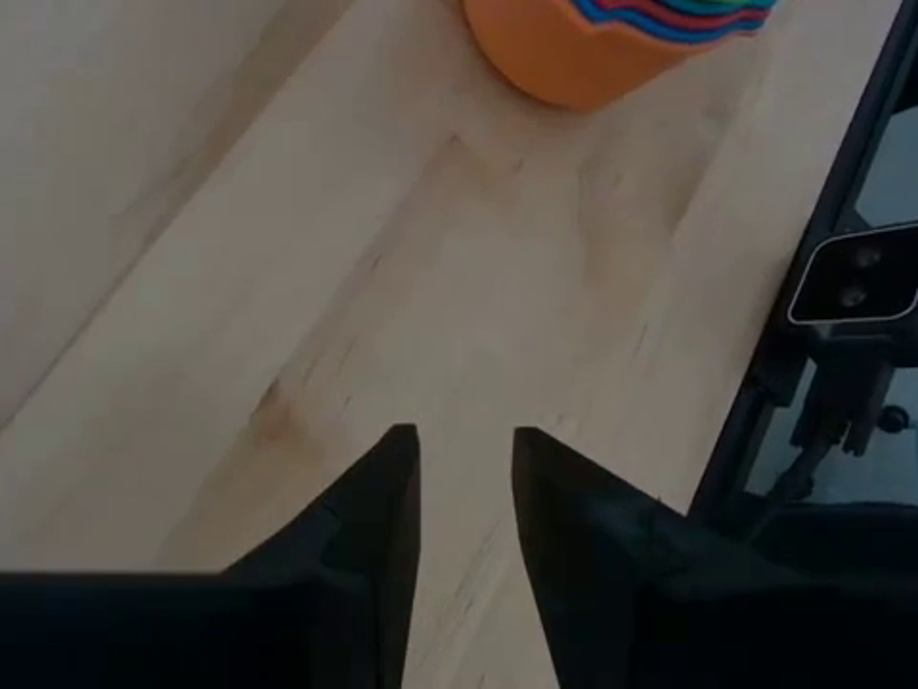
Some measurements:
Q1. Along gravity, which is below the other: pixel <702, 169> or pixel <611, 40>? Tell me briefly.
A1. Of pixel <702, 169> and pixel <611, 40>, pixel <702, 169> is lower.

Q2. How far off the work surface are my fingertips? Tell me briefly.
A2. The tool tip's height over the work surface is 8 centimetres.

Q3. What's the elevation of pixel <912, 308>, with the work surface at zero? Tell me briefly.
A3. Measured up from the work surface, pixel <912, 308> is at 5 centimetres.

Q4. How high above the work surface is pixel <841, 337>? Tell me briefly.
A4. Pixel <841, 337> is 3 centimetres above the work surface.

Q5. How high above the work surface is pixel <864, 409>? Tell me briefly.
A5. Relative to the work surface, the height of pixel <864, 409> is 4 centimetres.

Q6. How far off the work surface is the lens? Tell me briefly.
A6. The camera is 17 centimetres above the work surface.

